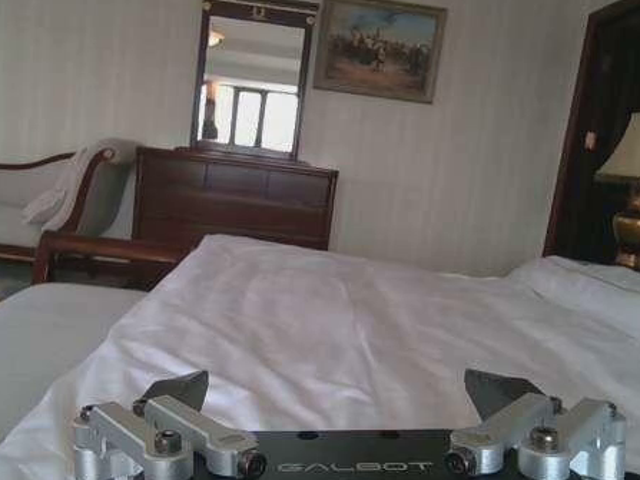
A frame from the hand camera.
**If you stretched a string from the spot at pixel [39, 315] straight to the spot at pixel [236, 72], how long would it be? Roughly is fine. Answer in a sentence.**
The spot at pixel [39, 315] and the spot at pixel [236, 72] are 8 feet apart.

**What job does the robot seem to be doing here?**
Possibly making the bed or straightening its cover

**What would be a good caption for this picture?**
A robot gripper faces a rumpled white bed in a room with dark wooden furniture.

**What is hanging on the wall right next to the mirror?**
A framed painting

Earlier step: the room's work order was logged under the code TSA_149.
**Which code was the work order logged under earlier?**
TSA_149

